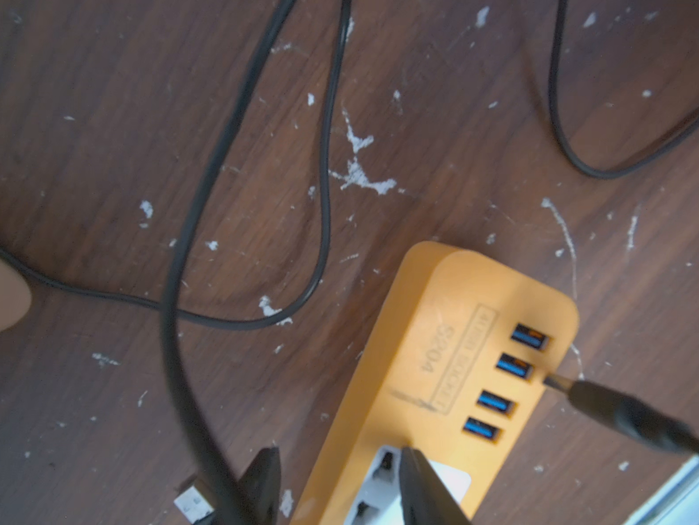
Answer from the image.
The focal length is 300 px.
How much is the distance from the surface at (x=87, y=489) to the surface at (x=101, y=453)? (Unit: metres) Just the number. 0.017
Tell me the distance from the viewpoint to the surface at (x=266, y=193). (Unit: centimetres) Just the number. 11.5
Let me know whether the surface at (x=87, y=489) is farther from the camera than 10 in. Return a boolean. False
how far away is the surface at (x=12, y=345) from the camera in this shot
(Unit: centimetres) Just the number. 11.0
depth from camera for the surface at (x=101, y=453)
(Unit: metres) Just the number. 0.117
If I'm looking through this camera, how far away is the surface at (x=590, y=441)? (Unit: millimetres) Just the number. 140
